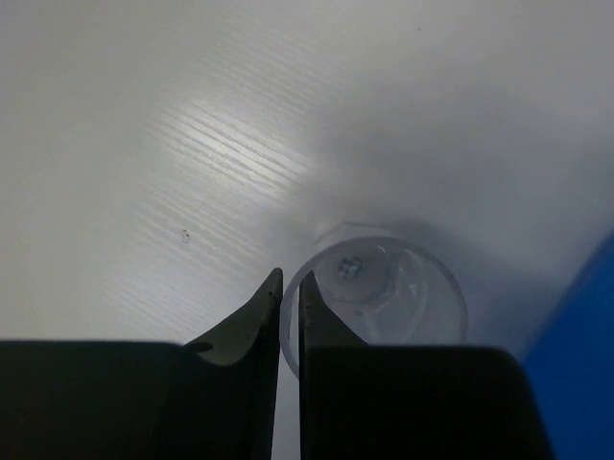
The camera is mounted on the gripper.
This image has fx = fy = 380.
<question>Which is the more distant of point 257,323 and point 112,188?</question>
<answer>Point 112,188, it's more distant.</answer>
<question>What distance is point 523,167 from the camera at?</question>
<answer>About 0.184 meters.</answer>
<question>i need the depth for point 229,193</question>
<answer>About 0.194 meters from the camera.</answer>
